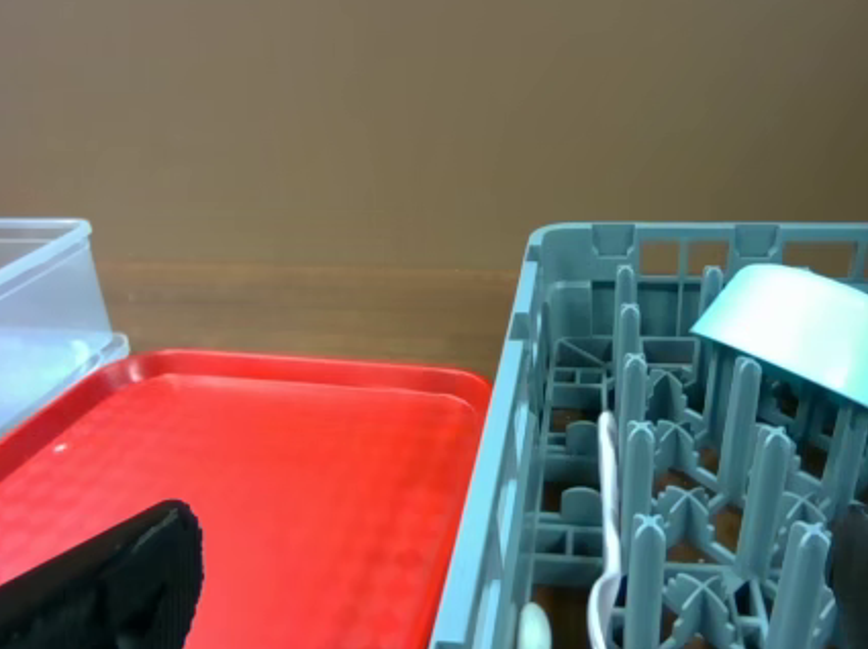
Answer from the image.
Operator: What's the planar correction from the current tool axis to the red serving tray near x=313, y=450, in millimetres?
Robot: left by 127 mm; down by 189 mm
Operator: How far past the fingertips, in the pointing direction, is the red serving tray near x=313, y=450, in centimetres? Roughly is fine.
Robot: 26 cm
